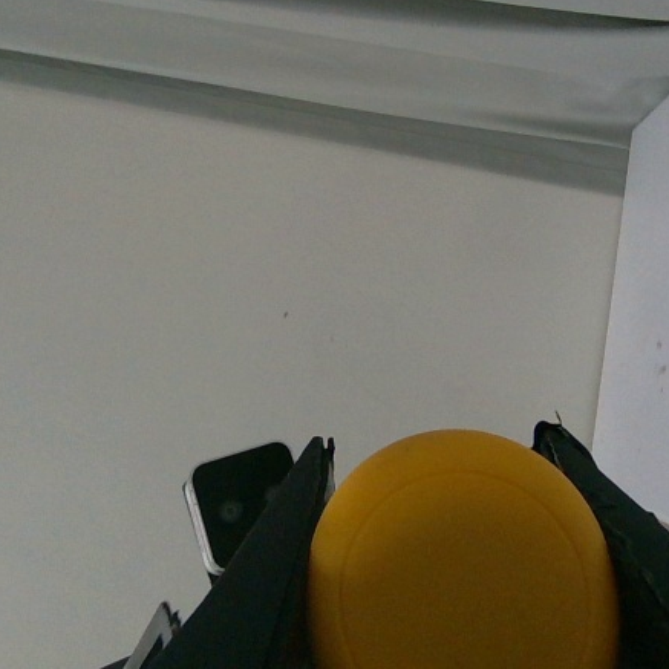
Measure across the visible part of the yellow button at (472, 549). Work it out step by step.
Actual size ≈ 3.6 cm
Opposite edges: (311, 549), (606, 549)
Size in the image = 606 - 311 = 295 px
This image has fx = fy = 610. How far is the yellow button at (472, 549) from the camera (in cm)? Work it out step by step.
Depth = focal length × actual size / size in the image = 610 × 3.6 / 295 = 7.4 cm
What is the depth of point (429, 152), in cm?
83.9
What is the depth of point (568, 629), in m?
0.068
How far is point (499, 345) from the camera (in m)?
0.813
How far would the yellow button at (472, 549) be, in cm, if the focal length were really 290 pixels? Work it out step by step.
Depth = focal length × actual size / size in the image = 290 × 3.6 / 295 = 3.5 cm
